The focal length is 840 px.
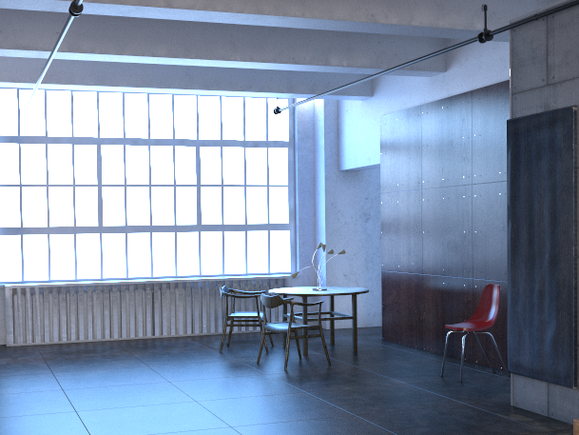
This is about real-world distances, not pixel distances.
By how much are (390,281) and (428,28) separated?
14.7 feet

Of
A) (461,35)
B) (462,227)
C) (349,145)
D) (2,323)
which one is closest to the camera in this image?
(461,35)

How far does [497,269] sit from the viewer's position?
9386 millimetres

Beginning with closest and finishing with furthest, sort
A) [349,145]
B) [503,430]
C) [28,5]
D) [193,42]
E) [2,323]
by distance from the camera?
[503,430]
[28,5]
[193,42]
[2,323]
[349,145]

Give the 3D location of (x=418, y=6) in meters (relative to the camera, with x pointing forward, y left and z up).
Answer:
(8.03, -1.20, 1.97)

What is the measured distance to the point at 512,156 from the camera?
738 cm

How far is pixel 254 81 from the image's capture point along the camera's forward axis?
1162cm

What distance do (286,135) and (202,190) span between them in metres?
1.68

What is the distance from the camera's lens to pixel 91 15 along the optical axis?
350 inches

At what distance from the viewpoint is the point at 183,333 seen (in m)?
12.6

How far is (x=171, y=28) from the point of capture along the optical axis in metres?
9.21

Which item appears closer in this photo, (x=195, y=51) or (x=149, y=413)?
(x=149, y=413)

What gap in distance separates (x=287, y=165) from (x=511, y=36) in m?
6.47

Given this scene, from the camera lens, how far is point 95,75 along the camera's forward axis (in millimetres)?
10834

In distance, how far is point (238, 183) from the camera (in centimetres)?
1331

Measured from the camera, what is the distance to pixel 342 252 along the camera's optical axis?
36.5 ft

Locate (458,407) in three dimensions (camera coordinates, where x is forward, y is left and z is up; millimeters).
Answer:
(7365, -1482, -1667)

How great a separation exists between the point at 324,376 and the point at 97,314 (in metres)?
4.46

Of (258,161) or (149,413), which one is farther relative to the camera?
(258,161)

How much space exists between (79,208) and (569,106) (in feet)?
25.5

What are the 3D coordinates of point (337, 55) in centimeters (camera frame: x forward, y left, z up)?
(991, -54, 187)

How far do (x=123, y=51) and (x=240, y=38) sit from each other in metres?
1.33

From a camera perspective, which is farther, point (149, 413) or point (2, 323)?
point (2, 323)
